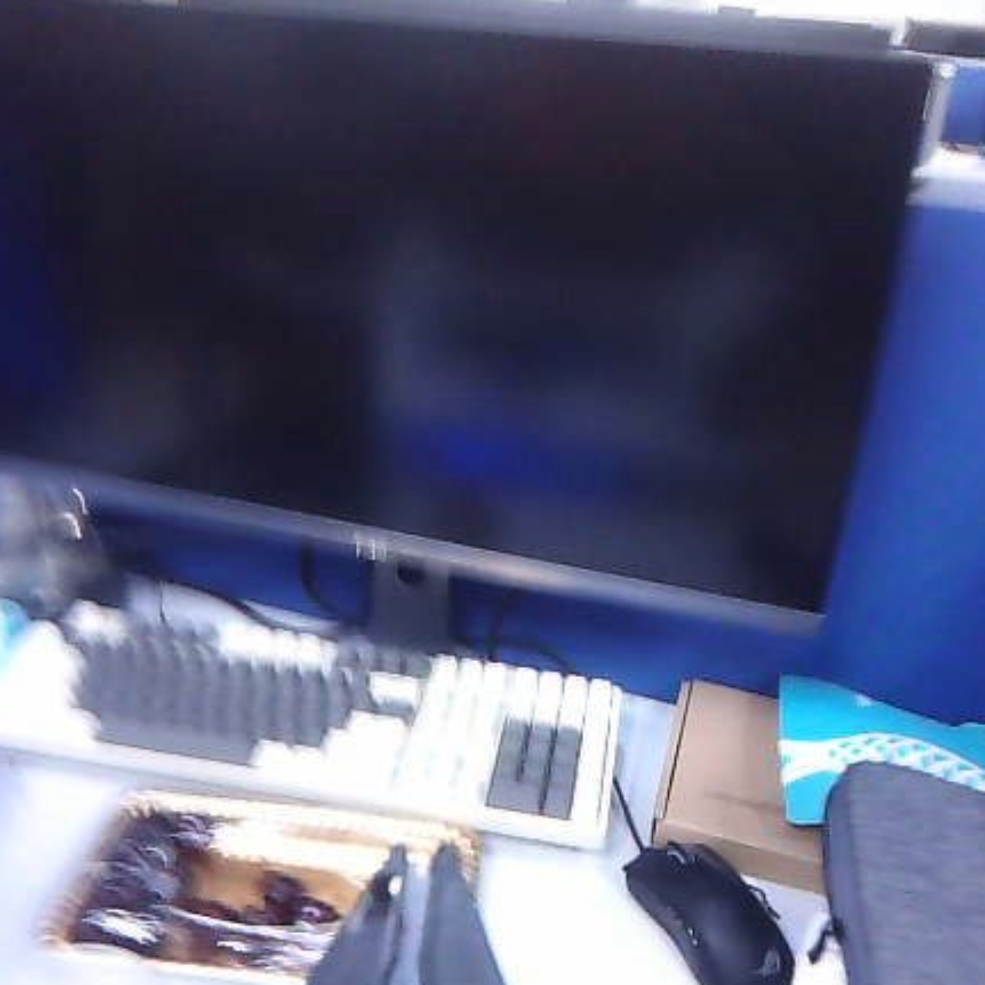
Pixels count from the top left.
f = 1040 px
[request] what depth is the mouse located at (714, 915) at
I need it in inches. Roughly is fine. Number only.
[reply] 25
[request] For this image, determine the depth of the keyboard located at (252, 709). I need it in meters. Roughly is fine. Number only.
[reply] 0.77
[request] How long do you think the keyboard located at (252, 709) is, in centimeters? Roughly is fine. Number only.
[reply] 47
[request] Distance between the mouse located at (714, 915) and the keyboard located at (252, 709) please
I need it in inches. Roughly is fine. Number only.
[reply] 14
